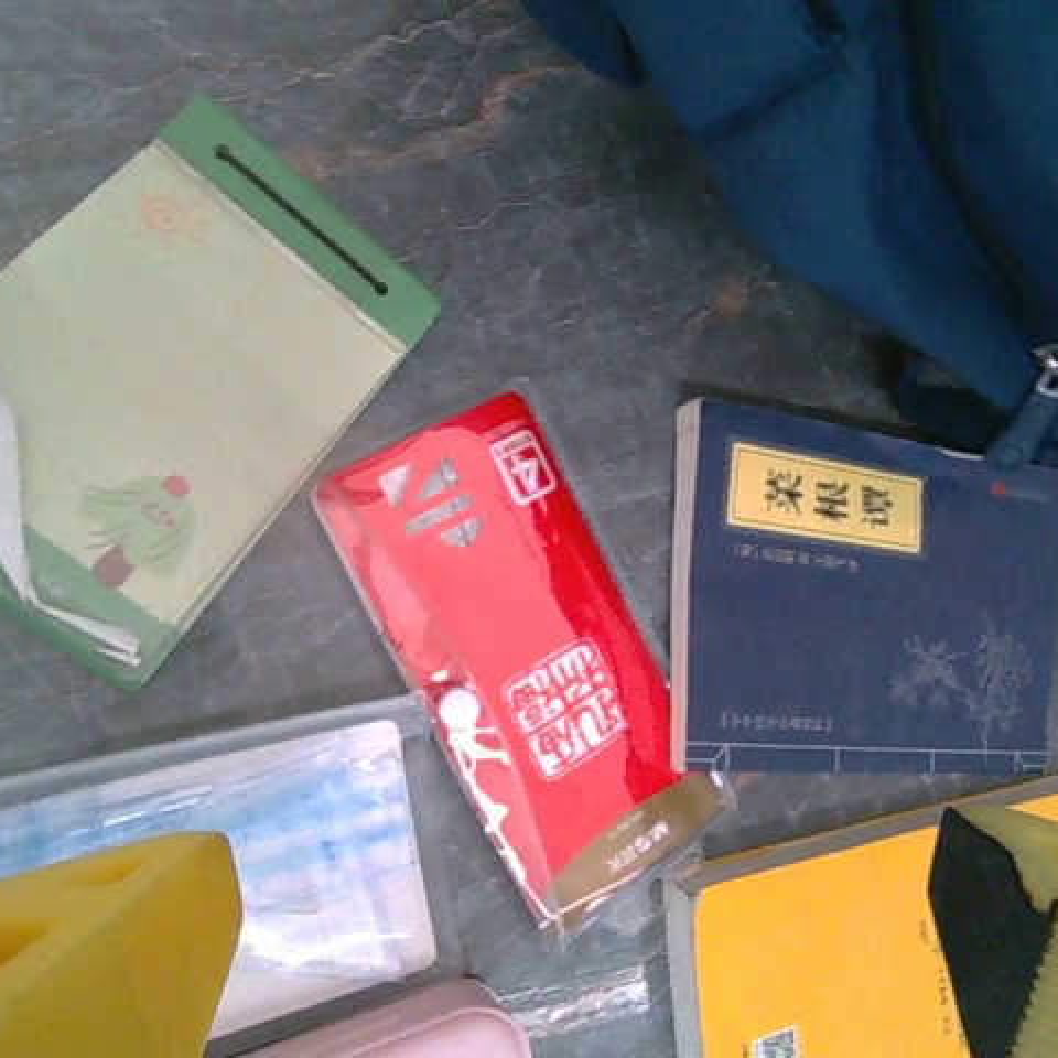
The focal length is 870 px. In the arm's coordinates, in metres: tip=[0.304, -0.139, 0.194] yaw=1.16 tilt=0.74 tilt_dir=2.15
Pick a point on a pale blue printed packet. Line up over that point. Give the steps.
Pale blue printed packet: at (329, 843)
Where the gripper would land: (315, 732)
Gap right in the picture ~ 0.005 m
Gap up in the picture ~ -0.032 m
Picture right, in the arm's axes = (cos(yaw), sin(yaw)) = (cos(1.16), sin(1.16)) = (0.399, 0.917)
Picture up, in the arm's axes = (-sin(yaw), cos(yaw)) = (-0.917, 0.399)
Move = gap right * picture right + gap up * picture up = 0.005 * (0.399, 0.917) + (-0.032) * (-0.917, 0.399) = (0.031, -0.008) m
Target = tip + move = (0.304, -0.139) + (0.031, -0.008) = (0.335, -0.147) m
Distance to move = sqrt(0.031**2 + (-0.008)**2) = 0.032 m
Lined up before the move (within 0.02 m)? 0.032 >= 0.02, so no
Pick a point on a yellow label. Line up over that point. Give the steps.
Yellow label: at (825, 501)
Where the gripper would land: (315, 732)
Gap right in the picture ~ 0.183 m
Gap up in the picture ~ 0.079 m
Picture right, in the arm's axes = (cos(yaw), sin(yaw)) = (cos(1.16), sin(1.16)) = (0.399, 0.917)
Picture up, in the arm's axes = (-sin(yaw), cos(yaw)) = (-0.917, 0.399)
Move = gap right * picture right + gap up * picture up = 0.183 * (0.399, 0.917) + 0.079 * (-0.917, 0.399) = (0.001, 0.199) m
Target = tip + move = (0.304, -0.139) + (0.001, 0.199) = (0.305, 0.060) m
Distance to move = sqrt(0.001**2 + 0.199**2) = 0.199 m
Lined up before the move (within 0.02 m)? 0.199 >= 0.02, so no
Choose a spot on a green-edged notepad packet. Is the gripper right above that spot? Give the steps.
Green-edged notepad packet: at (142, 419)
Where the gripper would land: (315, 732)
Gap right in the picture ~ -0.051 m
Gap up in the picture ~ 0.085 m
Picture right, in the arm's axes = (cos(yaw), sin(yaw)) = (cos(1.16), sin(1.16)) = (0.399, 0.917)
Picture up, in the arm's axes = (-sin(yaw), cos(yaw)) = (-0.917, 0.399)
Move = gap right * picture right + gap up * picture up = -0.051 * (0.399, 0.917) + 0.085 * (-0.917, 0.399) = (-0.098, -0.013) m
Target = tip + move = (0.304, -0.139) + (-0.098, -0.013) = (0.206, -0.152) m
Distance to move = sqrt((-0.098)**2 + (-0.013)**2) = 0.099 m
Lined up (within 0.02 m)? 0.099 >= 0.02, so no
